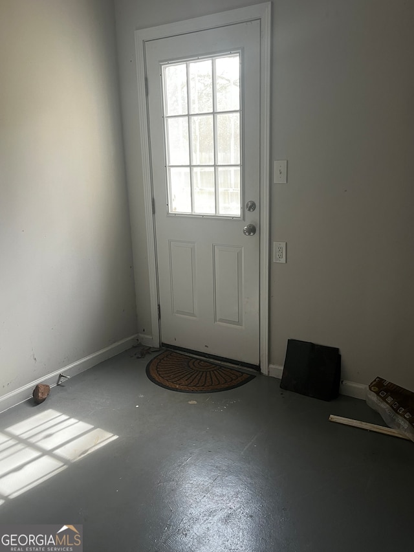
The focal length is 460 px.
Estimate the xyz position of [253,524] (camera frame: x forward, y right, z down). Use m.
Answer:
(1.80, 0.18, 0.96)

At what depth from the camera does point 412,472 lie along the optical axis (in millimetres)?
2053

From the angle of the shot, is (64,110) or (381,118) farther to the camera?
(64,110)

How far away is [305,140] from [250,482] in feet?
5.82

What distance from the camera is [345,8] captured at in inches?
91.4

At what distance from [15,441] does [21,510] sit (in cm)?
54

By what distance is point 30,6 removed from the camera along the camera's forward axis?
2566 millimetres

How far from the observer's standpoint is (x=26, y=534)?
70.2 inches

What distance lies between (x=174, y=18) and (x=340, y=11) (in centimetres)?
104

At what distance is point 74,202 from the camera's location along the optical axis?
298 cm

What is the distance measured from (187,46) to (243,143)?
27.6 inches

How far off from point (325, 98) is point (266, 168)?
1.61 feet

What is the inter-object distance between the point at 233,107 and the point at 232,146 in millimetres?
223

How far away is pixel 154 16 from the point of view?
2.93 m

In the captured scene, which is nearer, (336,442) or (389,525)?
(389,525)

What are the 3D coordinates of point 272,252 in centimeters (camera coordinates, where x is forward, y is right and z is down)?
(282, 40, -15)

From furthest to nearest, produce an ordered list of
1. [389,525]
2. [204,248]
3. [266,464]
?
[204,248]
[266,464]
[389,525]

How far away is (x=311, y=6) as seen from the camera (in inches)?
94.9

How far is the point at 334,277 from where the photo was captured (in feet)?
8.64

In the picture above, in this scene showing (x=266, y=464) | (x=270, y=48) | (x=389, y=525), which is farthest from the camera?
(x=270, y=48)

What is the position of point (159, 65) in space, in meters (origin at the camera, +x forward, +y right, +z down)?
(2.96, -0.30, -1.35)

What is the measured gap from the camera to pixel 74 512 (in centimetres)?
188
